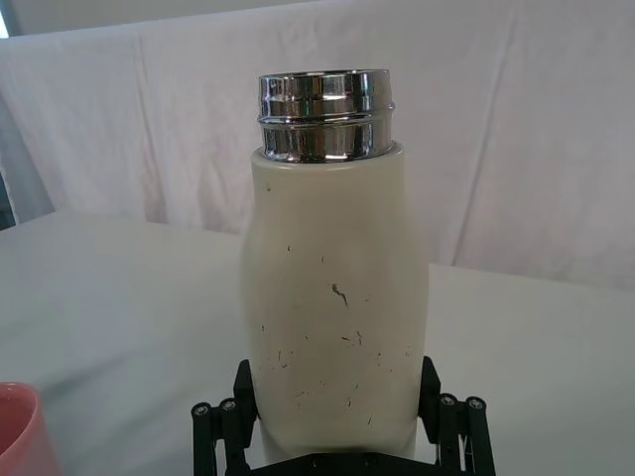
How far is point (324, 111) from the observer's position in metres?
0.105

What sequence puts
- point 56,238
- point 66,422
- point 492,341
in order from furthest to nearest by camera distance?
point 56,238, point 492,341, point 66,422

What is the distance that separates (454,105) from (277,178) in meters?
0.399

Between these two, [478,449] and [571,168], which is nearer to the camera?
[478,449]

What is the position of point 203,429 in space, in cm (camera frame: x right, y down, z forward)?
(-4.3, 6.8, 14.2)

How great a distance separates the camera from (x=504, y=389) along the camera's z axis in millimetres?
298

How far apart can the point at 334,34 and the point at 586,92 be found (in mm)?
285

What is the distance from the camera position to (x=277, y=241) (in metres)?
0.118

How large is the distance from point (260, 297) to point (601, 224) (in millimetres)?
460

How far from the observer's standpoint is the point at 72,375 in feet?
1.082

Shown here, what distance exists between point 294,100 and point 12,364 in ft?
1.272

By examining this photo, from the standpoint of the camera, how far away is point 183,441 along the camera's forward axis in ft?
0.870

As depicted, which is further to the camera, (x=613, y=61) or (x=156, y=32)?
(x=156, y=32)

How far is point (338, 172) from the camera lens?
0.107 m

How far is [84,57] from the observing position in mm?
635

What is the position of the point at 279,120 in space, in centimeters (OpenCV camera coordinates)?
(-1.2, -3.5, 11.0)

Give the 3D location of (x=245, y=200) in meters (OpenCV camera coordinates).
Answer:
(-0.120, -0.069, 0.620)

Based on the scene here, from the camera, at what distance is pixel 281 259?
118 mm

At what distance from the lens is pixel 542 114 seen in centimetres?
41.8

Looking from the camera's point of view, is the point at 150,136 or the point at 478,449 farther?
the point at 150,136

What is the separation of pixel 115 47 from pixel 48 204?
1.313 feet

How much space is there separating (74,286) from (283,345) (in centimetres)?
45.3

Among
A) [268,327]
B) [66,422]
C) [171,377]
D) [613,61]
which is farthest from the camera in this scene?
[613,61]
